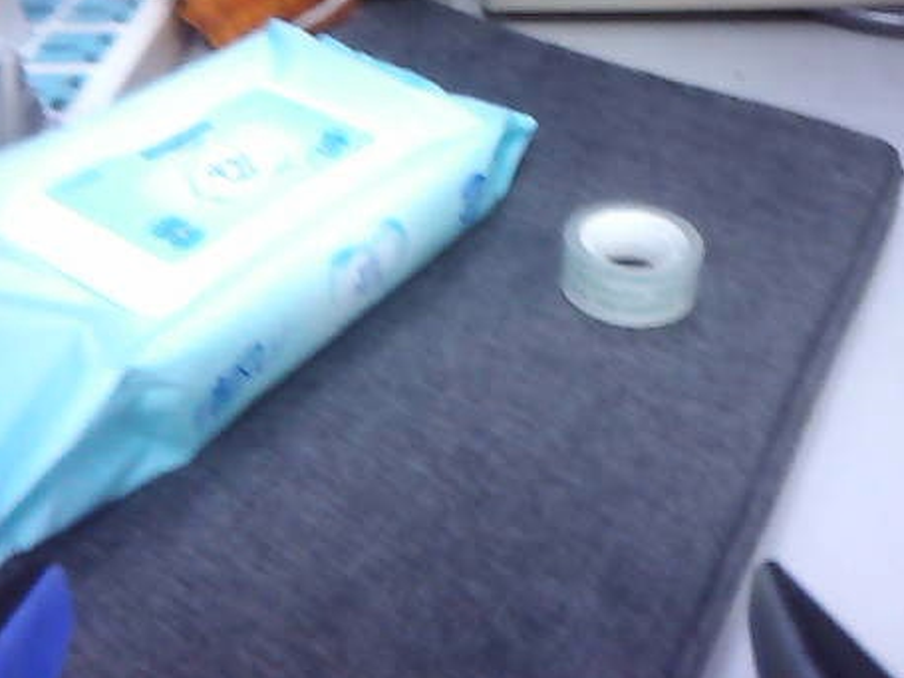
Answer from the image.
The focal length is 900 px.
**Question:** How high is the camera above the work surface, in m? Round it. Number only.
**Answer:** 0.23

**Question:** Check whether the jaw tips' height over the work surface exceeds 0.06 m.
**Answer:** yes

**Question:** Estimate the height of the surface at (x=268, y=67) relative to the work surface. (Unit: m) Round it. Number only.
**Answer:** 0.07

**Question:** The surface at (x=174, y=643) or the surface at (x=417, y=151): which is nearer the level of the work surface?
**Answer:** surface at (x=174, y=643)

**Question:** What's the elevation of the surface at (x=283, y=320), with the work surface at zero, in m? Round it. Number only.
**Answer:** 0.05

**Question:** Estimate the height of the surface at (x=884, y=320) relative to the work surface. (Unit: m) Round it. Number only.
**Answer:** 0.00

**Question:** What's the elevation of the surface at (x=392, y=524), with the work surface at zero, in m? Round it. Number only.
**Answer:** 0.03

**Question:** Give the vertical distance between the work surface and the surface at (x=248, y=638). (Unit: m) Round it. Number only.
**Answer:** 0.03

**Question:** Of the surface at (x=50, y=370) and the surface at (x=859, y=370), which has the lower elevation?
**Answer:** surface at (x=859, y=370)

